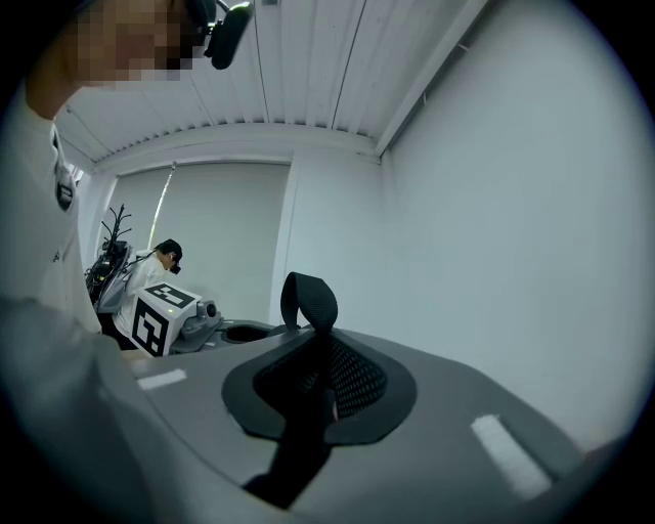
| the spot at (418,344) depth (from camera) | 95.5 cm |
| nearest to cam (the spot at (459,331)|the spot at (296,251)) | the spot at (459,331) |
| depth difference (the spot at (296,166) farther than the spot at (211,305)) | 140.7 cm |
